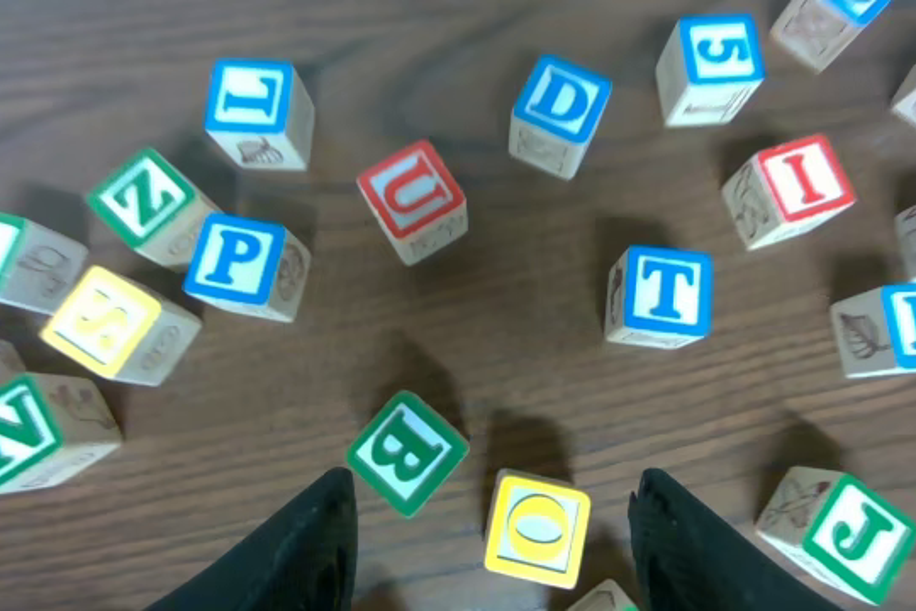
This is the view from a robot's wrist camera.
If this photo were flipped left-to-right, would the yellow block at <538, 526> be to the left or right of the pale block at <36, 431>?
left
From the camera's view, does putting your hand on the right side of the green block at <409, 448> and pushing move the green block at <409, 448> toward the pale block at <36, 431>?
yes
